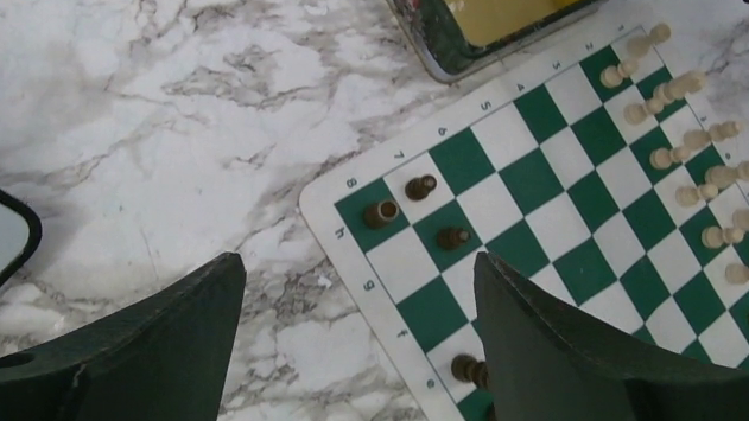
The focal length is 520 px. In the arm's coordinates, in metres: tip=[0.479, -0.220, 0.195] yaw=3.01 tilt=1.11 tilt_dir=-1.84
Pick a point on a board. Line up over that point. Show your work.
Board: at (533, 152)
Where the gripper would land: (292, 291)
Gap right in the image ≈ 0.168 m
Gap up in the image ≈ 0.098 m
Image right, in the arm's axes = (cos(yaw), sin(yaw)) = (cos(3.01), sin(3.01)) = (-0.991, 0.131)
Image up, in the arm's axes = (-sin(yaw), cos(yaw)) = (-0.131, -0.991)
Move = gap right × image right + gap up × image up = 0.168 × (-0.991, 0.131) + 0.098 × (-0.131, -0.991) = (-0.179, -0.075) m
Goal = tip + move = (0.479, -0.220) + (-0.179, -0.075) = (0.300, -0.295) m
Distance to move = √((-0.179)² + (-0.075)²) = 0.194 m
Lined up to begin with (within 0.02 m)? 0.194 ≥ 0.02, so no
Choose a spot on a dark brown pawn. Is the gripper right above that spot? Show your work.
Dark brown pawn: at (420, 186)
Where the gripper would land: (292, 291)
Gap right in the image ≈ 0.076 m
Gap up in the image ≈ 0.065 m
Image right, in the arm's axes = (cos(yaw), sin(yaw)) = (cos(3.01), sin(3.01)) = (-0.991, 0.131)
Image up, in the arm's axes = (-sin(yaw), cos(yaw)) = (-0.131, -0.991)
Move = gap right × image right + gap up × image up = 0.076 × (-0.991, 0.131) + 0.065 × (-0.131, -0.991) = (-0.084, -0.054) m
Goal = tip + move = (0.479, -0.220) + (-0.084, -0.054) = (0.395, -0.274) m
Distance to move = √((-0.084)² + (-0.054)²) = 0.100 m
Lined up (within 0.02 m)? 0.100 ≥ 0.02, so no
